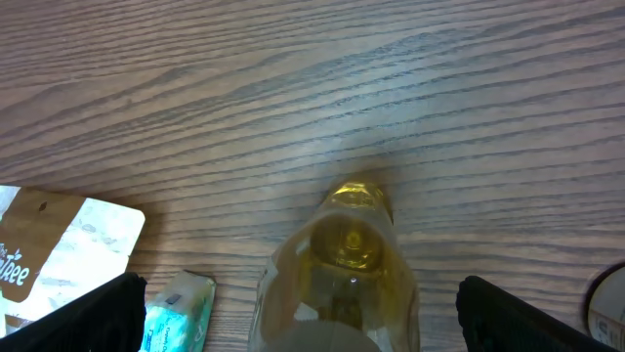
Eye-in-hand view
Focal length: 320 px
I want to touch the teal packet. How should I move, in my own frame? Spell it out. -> left seventy-four millimetres, down seventy-three millimetres and forward fifty-eight millimetres
